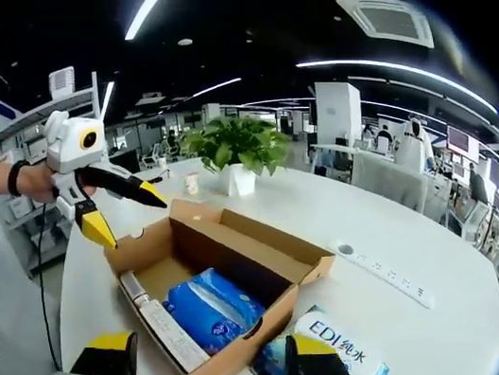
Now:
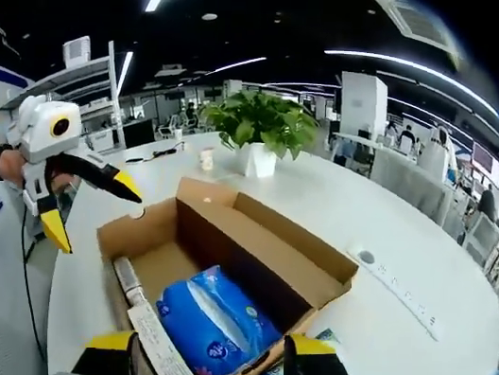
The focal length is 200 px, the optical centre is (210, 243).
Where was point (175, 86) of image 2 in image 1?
[155, 114]
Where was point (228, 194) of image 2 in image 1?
[215, 211]
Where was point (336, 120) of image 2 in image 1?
[314, 132]
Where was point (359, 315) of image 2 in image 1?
[344, 297]
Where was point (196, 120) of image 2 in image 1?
[178, 148]
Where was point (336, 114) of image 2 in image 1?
[313, 125]
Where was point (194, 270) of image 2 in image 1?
[192, 274]
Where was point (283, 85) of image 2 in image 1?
[260, 104]
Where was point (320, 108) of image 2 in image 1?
[297, 122]
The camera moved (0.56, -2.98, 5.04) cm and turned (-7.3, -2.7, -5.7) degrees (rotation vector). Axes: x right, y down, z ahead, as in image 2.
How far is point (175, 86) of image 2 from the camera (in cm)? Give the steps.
In image 1: (155, 114)
Lens distortion: too large to triangulate
Depth by eye ~ 465.6 cm
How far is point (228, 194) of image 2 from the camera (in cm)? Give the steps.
In image 1: (215, 211)
Lens distortion: small
With the camera's turn undone = (215, 211) rotated by (7.3, 2.7, 5.7) degrees = (229, 185)
Disparity in y = 185 - 194 = -9 px, too small to triangulate
Depth by eye ~ 41.7 cm
